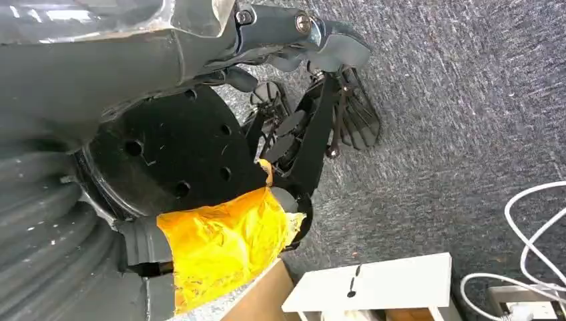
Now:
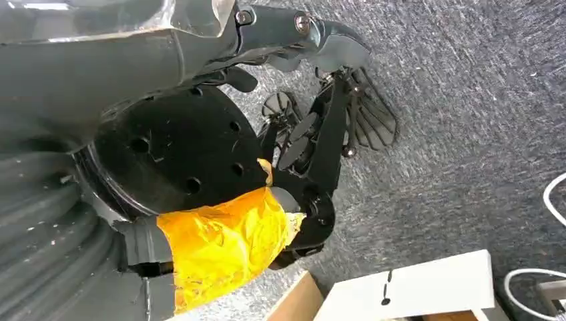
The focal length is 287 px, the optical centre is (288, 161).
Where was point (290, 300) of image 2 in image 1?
[261, 287]
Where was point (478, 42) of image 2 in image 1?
[466, 57]
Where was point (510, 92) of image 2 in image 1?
[489, 109]
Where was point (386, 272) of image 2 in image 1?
[355, 266]
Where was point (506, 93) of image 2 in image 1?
[484, 110]
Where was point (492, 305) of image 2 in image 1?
[447, 304]
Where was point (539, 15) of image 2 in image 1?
[524, 39]
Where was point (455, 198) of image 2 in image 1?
[427, 203]
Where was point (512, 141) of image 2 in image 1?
[484, 155]
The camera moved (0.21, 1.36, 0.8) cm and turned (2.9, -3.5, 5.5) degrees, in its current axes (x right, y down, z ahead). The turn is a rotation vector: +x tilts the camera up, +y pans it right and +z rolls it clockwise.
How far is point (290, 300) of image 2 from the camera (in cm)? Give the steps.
Same point in image 1: (261, 287)
Lens distortion: small
With the camera's turn undone = (261, 287) rotated by (-2.9, 3.5, -5.5) degrees = (291, 306)
Shift in y = 306 - 300 = 6 px, too small to triangulate
Depth ≈ 72.5 cm
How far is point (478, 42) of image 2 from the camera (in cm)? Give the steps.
Same point in image 1: (466, 57)
Lens distortion: small
With the camera's turn undone = (466, 57) rotated by (-2.9, 3.5, -5.5) degrees = (477, 52)
Shift in y = 52 - 42 = 10 px
Pixels from centre = 52 - 161 = -109 px
Depth = (focal length * move down - pixels from centre * move ahead) / shift = (287 * 1.36 - (-109) * 0.8) / 10 = (390.32 - (-87.2)) / 10 = 477.52 / 10 = 47.8 cm
